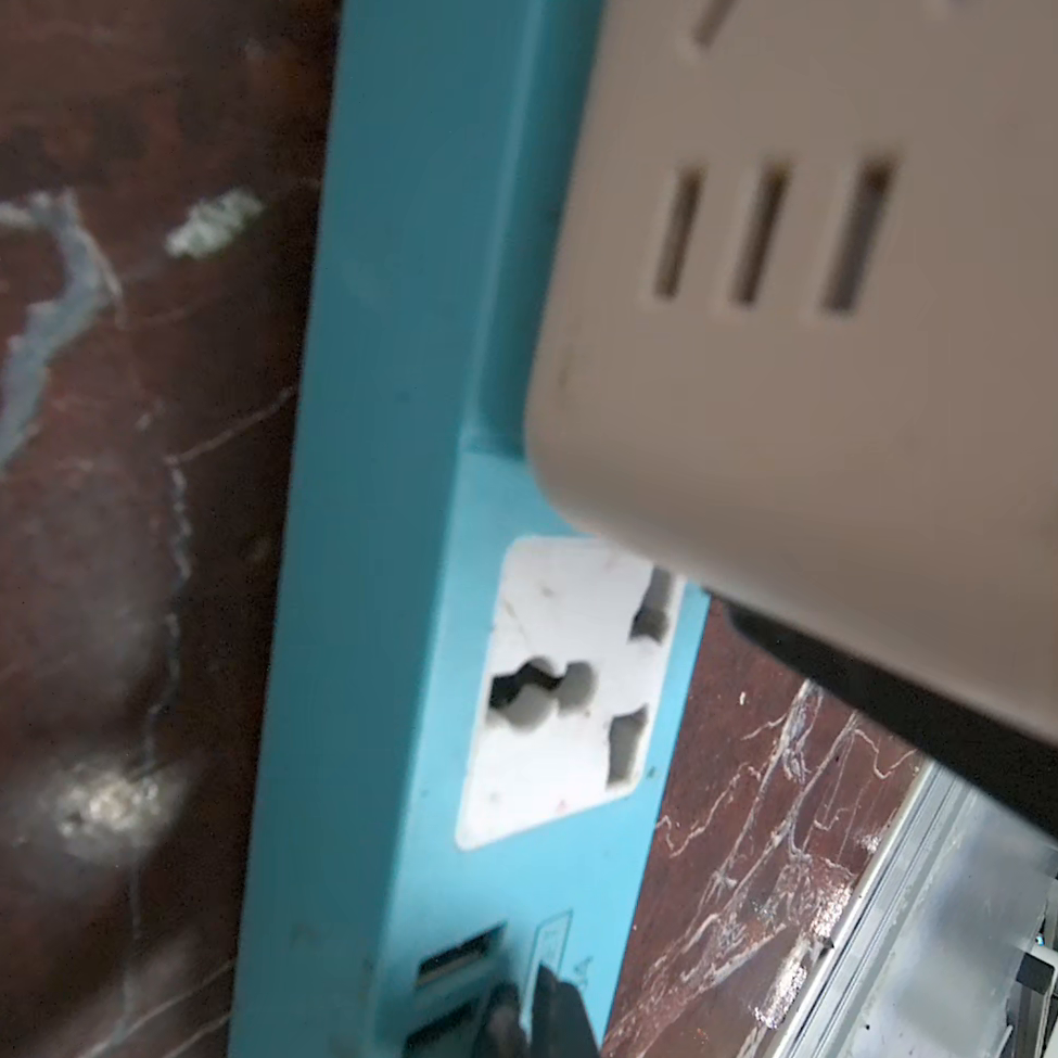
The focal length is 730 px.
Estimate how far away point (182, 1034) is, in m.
0.101
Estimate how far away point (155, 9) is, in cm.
7.2
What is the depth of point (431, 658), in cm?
7.2
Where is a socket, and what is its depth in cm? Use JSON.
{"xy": [392, 515], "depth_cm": 7.3}
